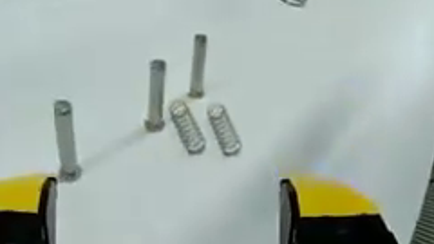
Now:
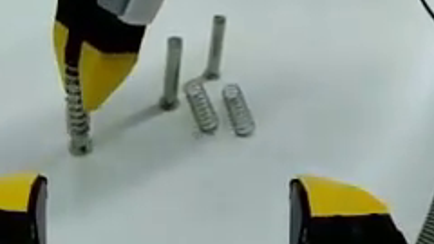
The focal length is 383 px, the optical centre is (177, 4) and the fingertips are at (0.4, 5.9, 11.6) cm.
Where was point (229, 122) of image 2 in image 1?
[216, 142]
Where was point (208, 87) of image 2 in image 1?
[193, 107]
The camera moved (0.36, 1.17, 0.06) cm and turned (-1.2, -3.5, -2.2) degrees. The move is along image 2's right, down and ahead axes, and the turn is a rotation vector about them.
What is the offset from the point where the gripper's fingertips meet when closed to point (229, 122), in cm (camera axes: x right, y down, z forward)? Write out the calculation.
Same point in image 1: (216, 142)
Lens distortion: too large to triangulate
Depth by eye ≈ 28.6 cm
Right of the camera ≈ 4.0 cm
Down from the camera ≈ 9.2 cm
From the fingertips = (right, down, depth) − fingertips = (4.0, 9.2, 28.6) − (0.4, 5.9, 11.6) = (3.6, 3.3, 17.0) cm
Would closing now pinch that exact spot? no
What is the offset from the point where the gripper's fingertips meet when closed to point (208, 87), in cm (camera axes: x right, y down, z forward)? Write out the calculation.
Same point in image 1: (193, 107)
Lens distortion: too large to triangulate
Depth by eye ≈ 33.1 cm
Right of the camera ≈ 2.7 cm
Down from the camera ≈ 7.4 cm
From the fingertips = (right, down, depth) − fingertips = (2.7, 7.4, 33.1) − (0.4, 5.9, 11.6) = (2.3, 1.5, 21.5) cm
Would closing now pinch that exact spot? no
